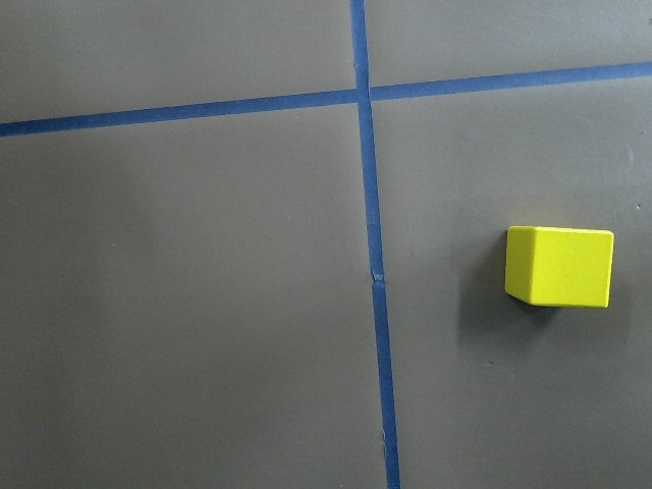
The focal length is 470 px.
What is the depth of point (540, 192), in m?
0.341
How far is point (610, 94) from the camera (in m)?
0.335
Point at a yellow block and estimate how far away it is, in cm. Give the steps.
Location: (557, 267)
Edges: (556, 306), (561, 229)
Size in the image = √((561 - 556)² + (306 - 229)²) = 77 px
Actual size ≈ 4.8 cm
Depth = focal length × actual size / size in the image = 470 × 4.8 / 77 = 29.3 cm
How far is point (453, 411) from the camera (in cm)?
35.2
